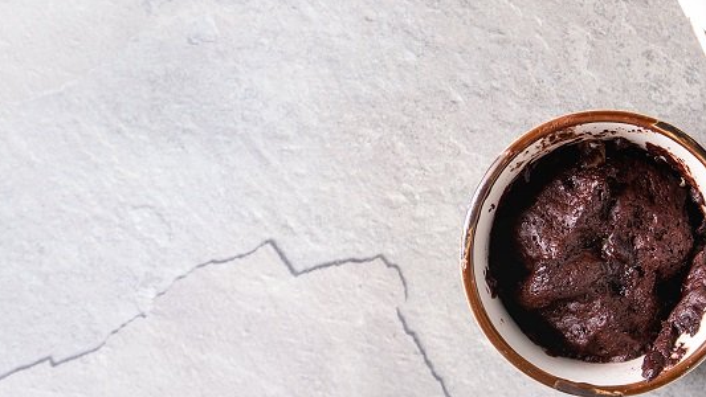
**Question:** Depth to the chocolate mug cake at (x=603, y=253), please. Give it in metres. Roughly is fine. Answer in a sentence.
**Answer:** The distance from the camera to the chocolate mug cake at (x=603, y=253) is 0.38 metres.

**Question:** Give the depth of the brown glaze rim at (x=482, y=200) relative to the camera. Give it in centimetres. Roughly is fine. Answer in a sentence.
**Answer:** Along the camera's viewing axis, the brown glaze rim at (x=482, y=200) is 37 centimetres out.

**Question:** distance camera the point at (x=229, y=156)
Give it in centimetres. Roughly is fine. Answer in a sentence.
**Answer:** The point at (x=229, y=156) has a depth from the camera of 43 centimetres.

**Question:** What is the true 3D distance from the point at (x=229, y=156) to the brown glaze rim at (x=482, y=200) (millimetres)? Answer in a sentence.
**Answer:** Measured point to point, the point at (x=229, y=156) and the brown glaze rim at (x=482, y=200) are 103 millimetres apart.

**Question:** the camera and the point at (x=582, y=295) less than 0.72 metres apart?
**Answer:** yes

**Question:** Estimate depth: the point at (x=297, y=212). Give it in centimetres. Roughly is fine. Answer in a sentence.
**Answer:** The z-distance from the camera to the point at (x=297, y=212) is 43 centimetres.

